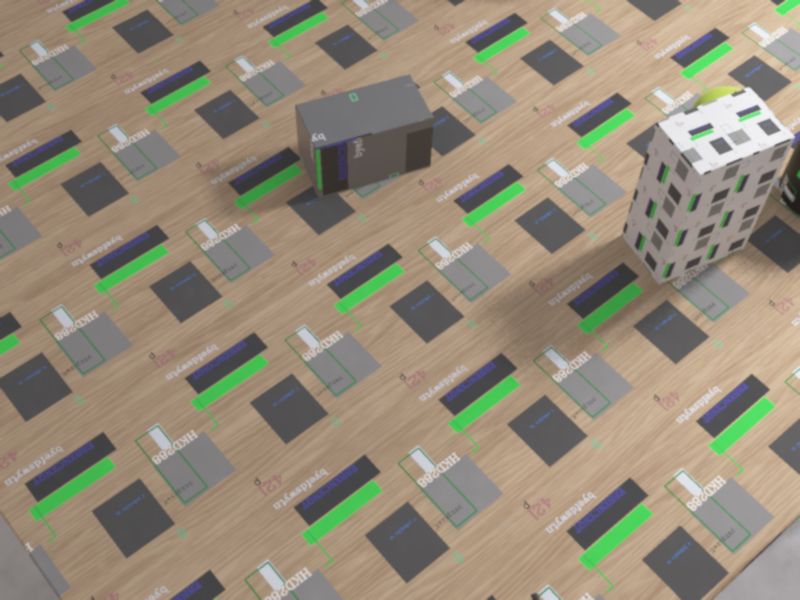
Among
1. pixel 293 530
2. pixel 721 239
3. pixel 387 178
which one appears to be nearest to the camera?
pixel 293 530

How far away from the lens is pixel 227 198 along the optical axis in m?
1.11

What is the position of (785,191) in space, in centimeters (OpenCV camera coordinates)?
(38.2, -10.8, 111.2)

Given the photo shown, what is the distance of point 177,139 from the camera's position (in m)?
1.16

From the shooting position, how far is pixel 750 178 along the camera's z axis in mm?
981

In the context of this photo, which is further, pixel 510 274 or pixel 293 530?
pixel 510 274

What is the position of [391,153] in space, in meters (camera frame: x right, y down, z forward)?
(-0.008, -0.144, 1.101)

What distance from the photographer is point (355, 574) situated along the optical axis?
90.2cm

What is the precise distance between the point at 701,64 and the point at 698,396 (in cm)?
42.2

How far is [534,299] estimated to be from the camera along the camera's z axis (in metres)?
1.05

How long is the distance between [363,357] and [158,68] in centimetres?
42.7

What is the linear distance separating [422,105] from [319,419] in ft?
1.07

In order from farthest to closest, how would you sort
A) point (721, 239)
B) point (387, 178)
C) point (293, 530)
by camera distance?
1. point (387, 178)
2. point (721, 239)
3. point (293, 530)

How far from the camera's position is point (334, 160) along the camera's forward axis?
107.7 cm

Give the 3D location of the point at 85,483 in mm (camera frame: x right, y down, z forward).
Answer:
(-263, 154, 940)

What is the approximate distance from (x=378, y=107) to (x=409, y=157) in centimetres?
6.2

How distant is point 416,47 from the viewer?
4.064 feet

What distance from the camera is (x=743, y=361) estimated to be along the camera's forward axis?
3.351 feet

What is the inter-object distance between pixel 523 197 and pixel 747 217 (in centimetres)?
21.7

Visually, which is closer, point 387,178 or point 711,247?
point 711,247

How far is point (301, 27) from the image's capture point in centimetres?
125.3

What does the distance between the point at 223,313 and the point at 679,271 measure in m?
0.43
